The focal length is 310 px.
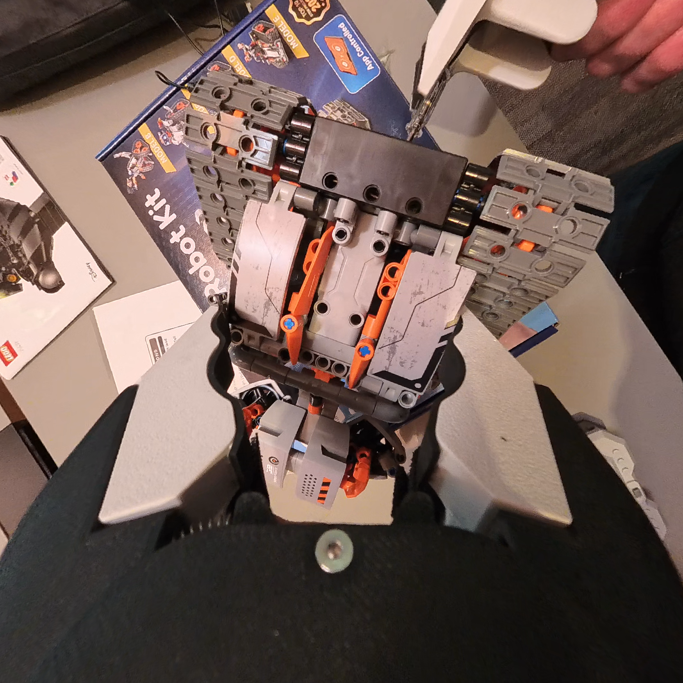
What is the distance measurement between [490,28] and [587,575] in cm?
23.2

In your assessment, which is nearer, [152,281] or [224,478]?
[224,478]

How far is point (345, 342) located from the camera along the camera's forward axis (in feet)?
0.41

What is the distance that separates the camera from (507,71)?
0.16 metres

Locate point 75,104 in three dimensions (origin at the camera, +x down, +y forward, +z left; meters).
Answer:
(-0.243, 0.310, 0.272)

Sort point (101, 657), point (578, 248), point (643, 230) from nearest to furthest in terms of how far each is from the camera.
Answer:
point (101, 657) < point (578, 248) < point (643, 230)

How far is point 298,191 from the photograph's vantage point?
115mm

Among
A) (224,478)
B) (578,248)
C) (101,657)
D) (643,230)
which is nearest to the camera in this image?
(101,657)

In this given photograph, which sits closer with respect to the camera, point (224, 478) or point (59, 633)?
point (59, 633)

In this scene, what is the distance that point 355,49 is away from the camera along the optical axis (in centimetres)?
22.0

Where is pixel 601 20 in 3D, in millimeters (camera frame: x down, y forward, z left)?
(-155, 149, -125)

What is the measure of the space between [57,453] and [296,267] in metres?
0.41

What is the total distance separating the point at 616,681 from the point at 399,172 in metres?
0.12

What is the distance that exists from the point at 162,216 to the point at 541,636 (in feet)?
1.00

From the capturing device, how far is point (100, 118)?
12.14 inches

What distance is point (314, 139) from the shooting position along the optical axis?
0.11m

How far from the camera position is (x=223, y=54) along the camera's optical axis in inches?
9.14

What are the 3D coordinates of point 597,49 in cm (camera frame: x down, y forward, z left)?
(-15.3, 16.2, -13.4)

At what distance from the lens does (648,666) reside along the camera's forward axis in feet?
0.14

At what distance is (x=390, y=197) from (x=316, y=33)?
0.21 metres

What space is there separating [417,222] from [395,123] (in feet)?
0.52

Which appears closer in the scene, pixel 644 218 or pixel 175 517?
pixel 175 517

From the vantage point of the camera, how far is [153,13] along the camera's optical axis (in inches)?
9.94
